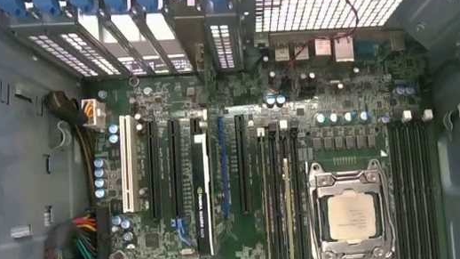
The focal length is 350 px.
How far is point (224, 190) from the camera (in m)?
0.321
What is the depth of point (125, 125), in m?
0.315
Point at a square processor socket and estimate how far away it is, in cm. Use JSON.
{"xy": [351, 226], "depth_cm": 32.2}
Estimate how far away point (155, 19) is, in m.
0.232
